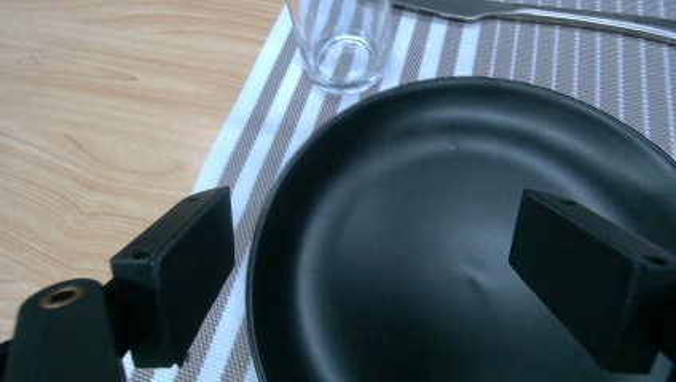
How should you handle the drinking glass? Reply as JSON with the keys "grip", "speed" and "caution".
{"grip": "gentle, around the sides", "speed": "slow", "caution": "it may break or tip if squeezed or knocked"}
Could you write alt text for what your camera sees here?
A dark plate, a clear glass and a knife set on a striped placemat on a wooden table, with gripper jaws in the foreground.
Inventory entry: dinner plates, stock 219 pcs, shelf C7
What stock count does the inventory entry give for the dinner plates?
219 pcs
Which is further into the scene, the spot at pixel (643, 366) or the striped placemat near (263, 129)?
striped placemat near (263, 129)
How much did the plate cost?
Can't tell from the photo.
